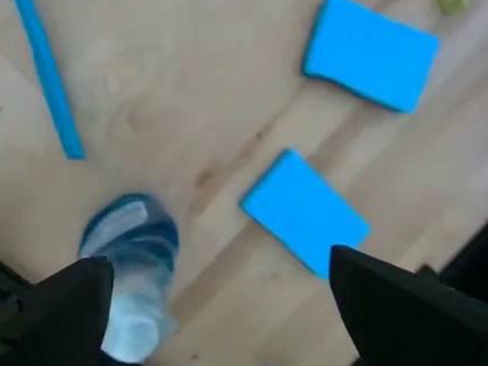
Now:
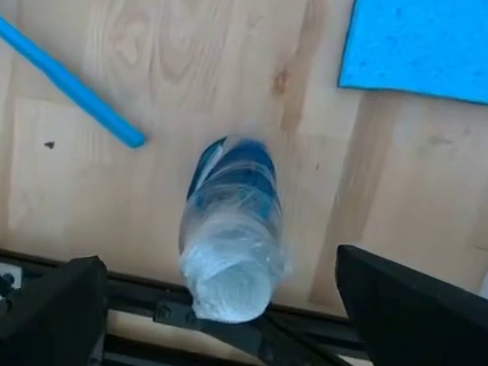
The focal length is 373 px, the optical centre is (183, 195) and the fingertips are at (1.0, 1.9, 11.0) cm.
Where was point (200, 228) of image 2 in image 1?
[124, 281]
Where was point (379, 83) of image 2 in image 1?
[263, 220]
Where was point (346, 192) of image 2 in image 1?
[203, 279]
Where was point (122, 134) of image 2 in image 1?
[66, 141]
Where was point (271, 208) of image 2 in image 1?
[168, 281]
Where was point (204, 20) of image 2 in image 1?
[182, 101]
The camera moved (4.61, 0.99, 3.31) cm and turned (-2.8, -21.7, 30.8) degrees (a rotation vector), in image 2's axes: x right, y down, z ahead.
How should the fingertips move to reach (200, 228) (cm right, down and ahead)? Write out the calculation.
Match in image 1: (124, 281)
Lens distortion: small
Corrected for the turn = (124, 281) rotated by (2.8, 21.7, -30.8) degrees = (310, 246)
Disparity in x = 310 - 200 = 110 px
Pixels from centre = 310 - 183 = 127 px
Depth = (focal length * move right - pixels from centre * move ahead) / disparity = (373 * 4.61 - 127 * 3.31) / 110 = (1719.53 - 420.37) / 110 = 1299.16 / 110 = 11.8 cm
Right of the camera = (x - centre x) * depth / focal length = (200 - 183) * 11.8 / 373 = 0.5 cm
Down from the camera = (y - centre y) * depth / focal length = (228 - 195) * 11.8 / 373 = 1.0 cm
Offset = (right, down, depth) - fingertips = (0.5, 1.0, 11.8) - (1.0, 1.9, 11.0) = (-0.5, -0.9, 0.8) cm
Is that point where the fingertips would close? maybe
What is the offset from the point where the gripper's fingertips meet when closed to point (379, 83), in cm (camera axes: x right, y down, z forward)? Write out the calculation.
Match in image 1: (263, 220)
Lens distortion: small
Corrected for the turn = (263, 220) rotated by (2.8, 21.7, -30.8) degrees = (422, 111)
Disparity in x = 422 - 379 = 43 px
Pixels from centre = 422 - 183 = 239 px
Depth = (focal length * move right - pixels from centre * move ahead) / disparity = (373 * 4.61 - 239 * 3.31) / 43 = (1719.53 - 791.09) / 43 = 928.44 / 43 = 21.6 cm
Right of the camera: about 11.5 cm
Down from the camera: about -6.6 cm
Offset = (right, down, depth) - fingertips = (11.5, -6.6, 21.6) - (1.0, 1.9, 11.0) = (10.5, -8.5, 10.6) cm
Is that point where the fingertips would close? no
